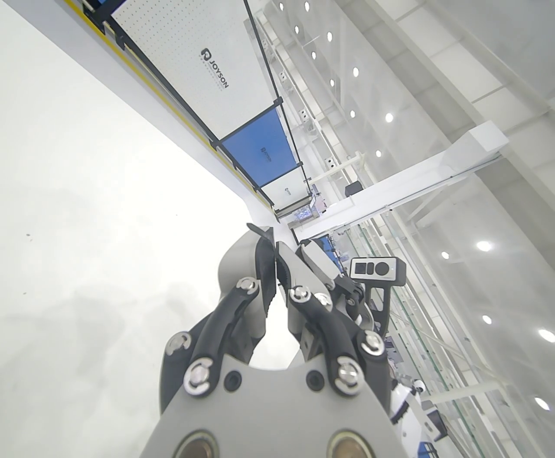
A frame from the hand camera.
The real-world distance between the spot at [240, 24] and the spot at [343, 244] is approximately 183.2 in.
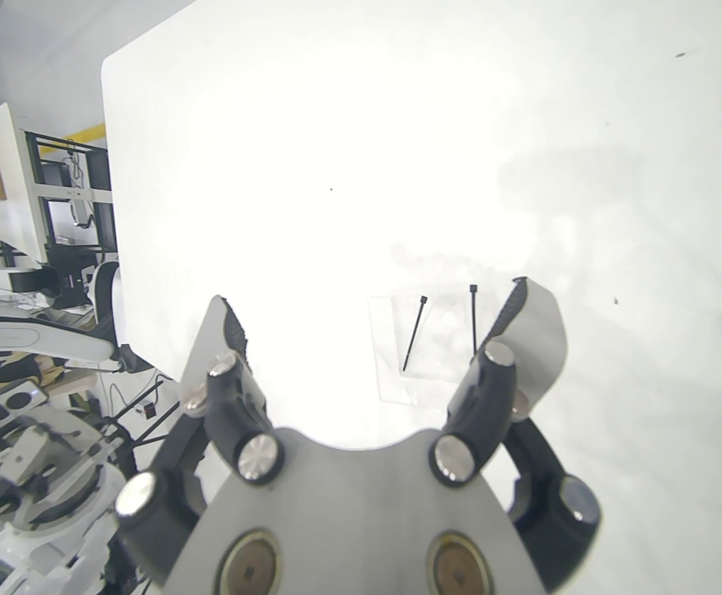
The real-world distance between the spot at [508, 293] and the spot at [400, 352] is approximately 4.3 in.
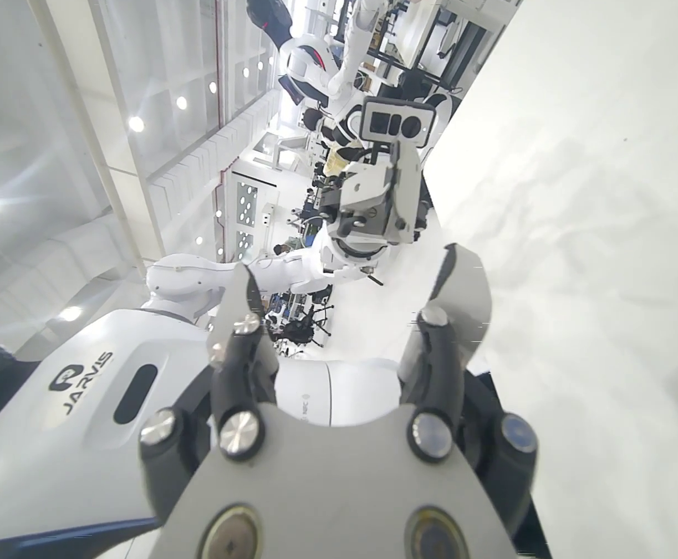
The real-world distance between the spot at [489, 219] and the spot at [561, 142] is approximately 3.9 in.
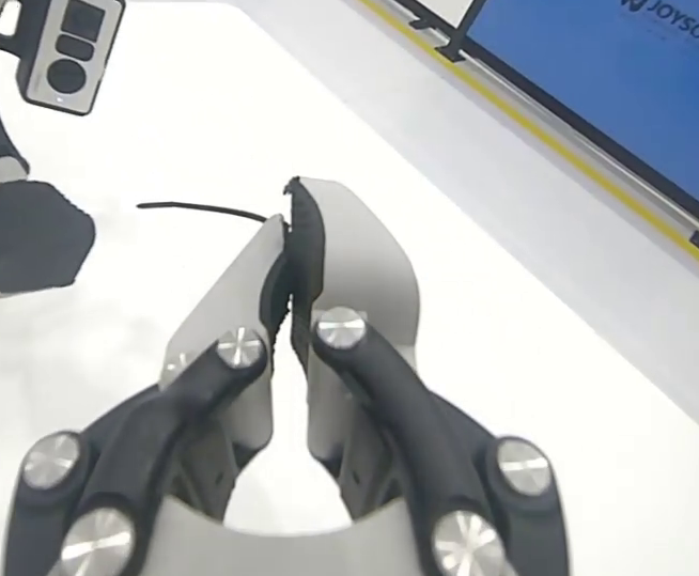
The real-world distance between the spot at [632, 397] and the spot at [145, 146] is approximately 18.8 in.
